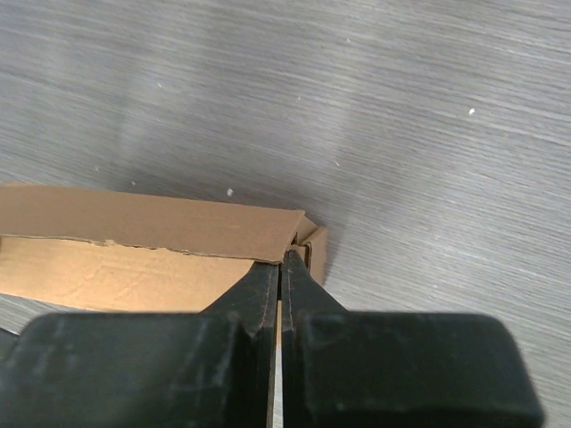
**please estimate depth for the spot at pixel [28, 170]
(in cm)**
About 29.2 cm

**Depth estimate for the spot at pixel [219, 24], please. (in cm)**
About 24.5 cm

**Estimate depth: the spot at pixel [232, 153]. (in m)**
About 0.257 m

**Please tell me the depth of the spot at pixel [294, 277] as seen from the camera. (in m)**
About 0.107 m

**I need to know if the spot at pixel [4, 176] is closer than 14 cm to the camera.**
No

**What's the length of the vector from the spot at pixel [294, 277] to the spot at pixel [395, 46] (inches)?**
About 7.4 in

